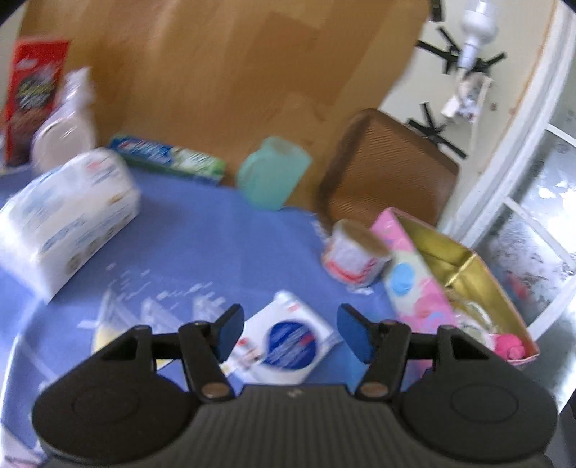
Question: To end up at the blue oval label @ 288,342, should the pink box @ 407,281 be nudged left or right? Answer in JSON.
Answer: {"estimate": "left"}

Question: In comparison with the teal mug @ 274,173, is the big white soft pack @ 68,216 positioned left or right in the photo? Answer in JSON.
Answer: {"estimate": "left"}

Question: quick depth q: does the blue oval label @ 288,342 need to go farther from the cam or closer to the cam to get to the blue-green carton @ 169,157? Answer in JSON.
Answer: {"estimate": "farther"}

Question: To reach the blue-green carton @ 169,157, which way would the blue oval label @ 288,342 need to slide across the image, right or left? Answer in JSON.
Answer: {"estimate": "left"}

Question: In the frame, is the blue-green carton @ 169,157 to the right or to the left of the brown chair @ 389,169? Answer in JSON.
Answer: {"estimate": "left"}

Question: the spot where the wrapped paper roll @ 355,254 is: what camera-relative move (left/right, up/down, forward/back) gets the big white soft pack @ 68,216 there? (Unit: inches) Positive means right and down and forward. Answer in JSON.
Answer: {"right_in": 10, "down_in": 1, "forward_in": 6}

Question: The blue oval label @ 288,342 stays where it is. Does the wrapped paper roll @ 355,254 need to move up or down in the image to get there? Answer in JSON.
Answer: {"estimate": "down"}

